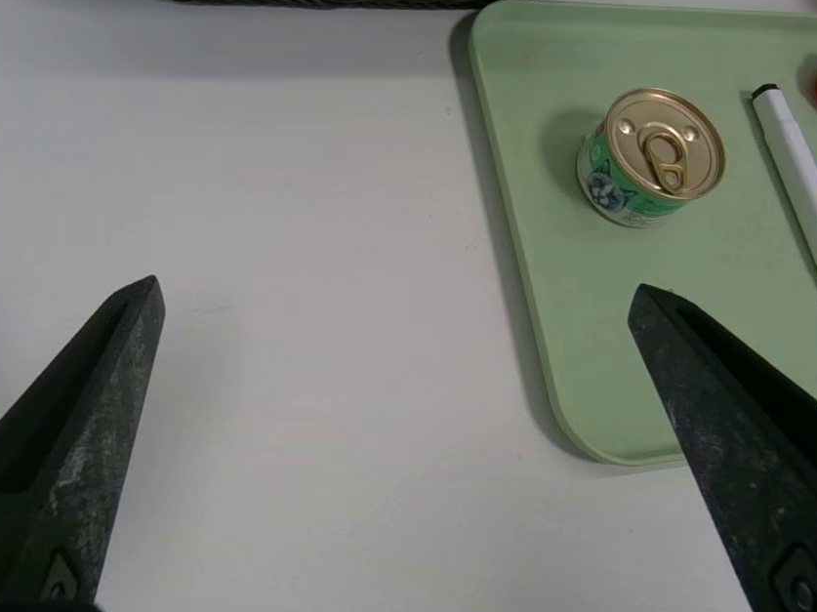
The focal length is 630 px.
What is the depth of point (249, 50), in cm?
33.6
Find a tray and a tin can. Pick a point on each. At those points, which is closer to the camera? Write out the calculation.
Tray: pixel (561, 54), depth ≈ 37.3 cm
Tin can: pixel (652, 151), depth ≈ 31.4 cm
Comparison: 31.4 < 37.3
Answer: tin can
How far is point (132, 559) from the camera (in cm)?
24.2
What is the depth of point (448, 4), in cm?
36.8
